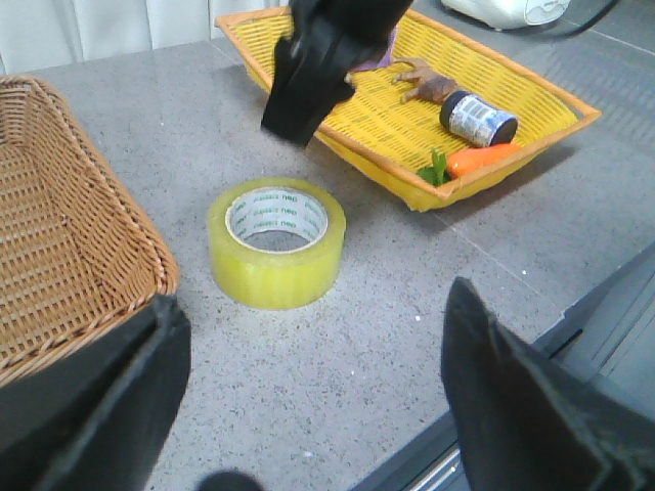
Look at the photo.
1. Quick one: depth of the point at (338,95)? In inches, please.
12.0
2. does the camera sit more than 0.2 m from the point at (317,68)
Yes.
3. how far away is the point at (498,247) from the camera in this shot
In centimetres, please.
47.1
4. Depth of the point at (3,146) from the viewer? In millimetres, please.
494
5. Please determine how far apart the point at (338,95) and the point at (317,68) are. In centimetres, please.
3.3
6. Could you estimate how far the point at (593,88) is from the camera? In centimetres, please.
76.2
